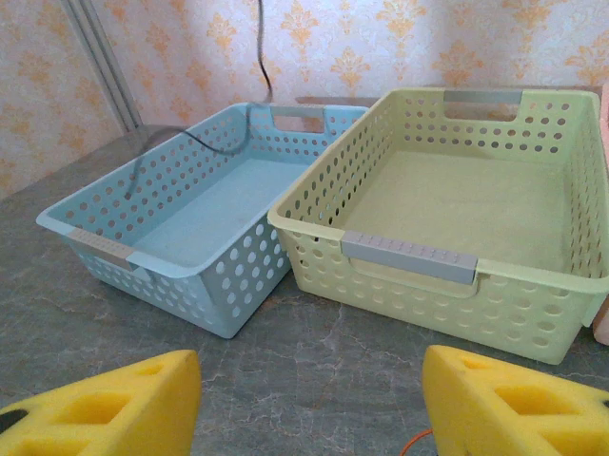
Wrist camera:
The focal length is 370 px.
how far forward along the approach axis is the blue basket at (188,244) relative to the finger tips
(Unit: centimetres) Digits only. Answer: 28.0
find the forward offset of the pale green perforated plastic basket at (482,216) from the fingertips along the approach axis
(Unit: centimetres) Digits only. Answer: 25.5
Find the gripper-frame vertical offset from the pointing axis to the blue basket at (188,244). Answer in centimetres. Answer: 12.1 down
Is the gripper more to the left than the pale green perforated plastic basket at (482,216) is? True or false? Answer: True
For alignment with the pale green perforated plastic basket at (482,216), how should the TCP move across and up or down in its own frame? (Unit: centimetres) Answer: 16.7 right; 7.6 down
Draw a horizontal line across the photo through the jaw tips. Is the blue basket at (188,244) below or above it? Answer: Above
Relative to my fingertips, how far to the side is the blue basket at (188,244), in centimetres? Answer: 12.9 left
